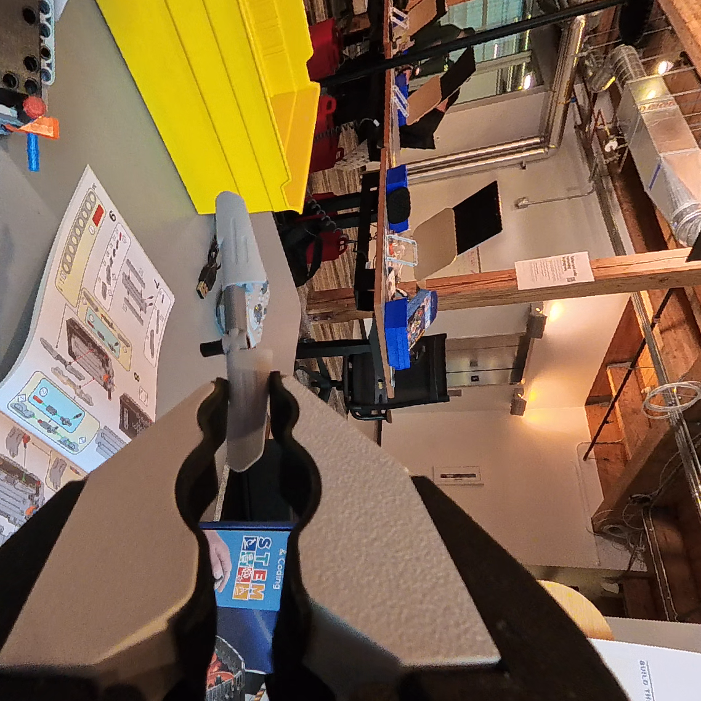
The surface at x=531, y=581 sits 8 cm from the camera.
The photo places the surface at x=37, y=80 at a depth of 20 cm.
The photo places the surface at x=167, y=45 at a depth of 37 cm.
The surface at x=389, y=166 lies at roughly 317 cm from the camera.
